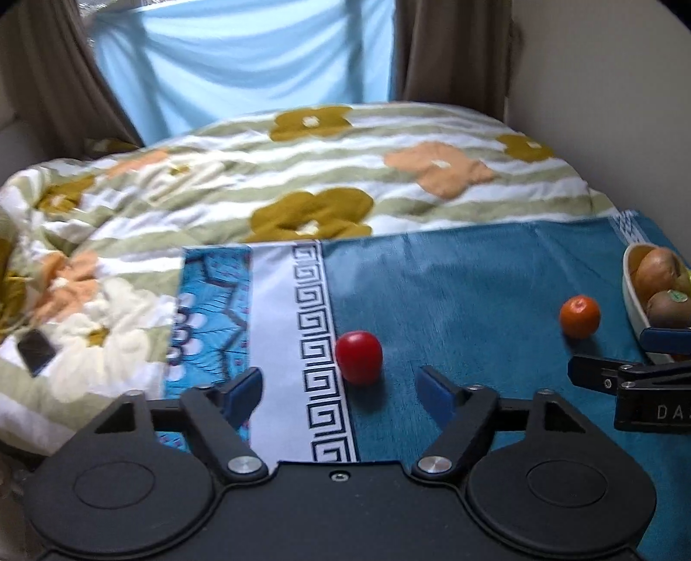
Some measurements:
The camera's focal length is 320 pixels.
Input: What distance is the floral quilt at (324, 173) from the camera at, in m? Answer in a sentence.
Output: The distance from the camera to the floral quilt at (324, 173) is 0.731 metres.
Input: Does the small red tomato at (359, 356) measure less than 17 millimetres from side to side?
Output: no
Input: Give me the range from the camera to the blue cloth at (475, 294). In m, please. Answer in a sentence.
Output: Measured from the camera, the blue cloth at (475, 294) is 0.251 metres away.
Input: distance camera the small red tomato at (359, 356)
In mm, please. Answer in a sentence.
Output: From where the picture was taken, the small red tomato at (359, 356) is about 196 millimetres away.
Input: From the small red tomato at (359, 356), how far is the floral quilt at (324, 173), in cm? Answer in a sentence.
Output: The small red tomato at (359, 356) and the floral quilt at (324, 173) are 63.4 centimetres apart.
